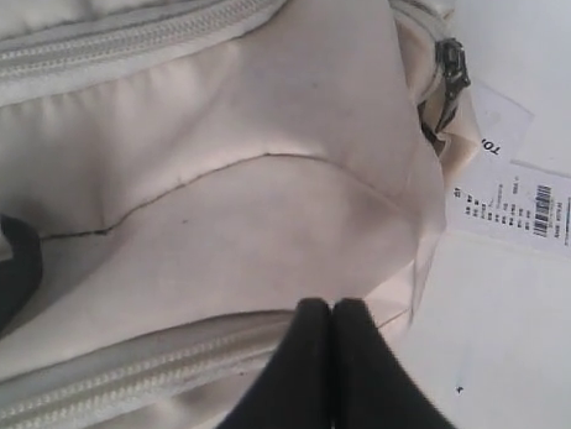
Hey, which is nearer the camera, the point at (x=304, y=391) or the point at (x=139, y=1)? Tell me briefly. The point at (x=304, y=391), I think.
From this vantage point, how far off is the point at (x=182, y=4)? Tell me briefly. Maybe 0.145 m.
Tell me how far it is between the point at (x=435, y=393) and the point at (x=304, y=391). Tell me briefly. Approximately 0.257 m.
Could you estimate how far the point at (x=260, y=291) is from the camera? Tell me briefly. Roughly 0.134 m.
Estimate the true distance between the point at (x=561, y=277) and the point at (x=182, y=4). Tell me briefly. Roughly 0.277 m.
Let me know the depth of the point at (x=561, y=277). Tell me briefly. Looks like 0.338 m.
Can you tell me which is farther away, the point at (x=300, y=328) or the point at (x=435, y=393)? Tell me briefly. The point at (x=435, y=393) lies farther out.
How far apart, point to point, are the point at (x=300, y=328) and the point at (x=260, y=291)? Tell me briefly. 0.032 m or so.
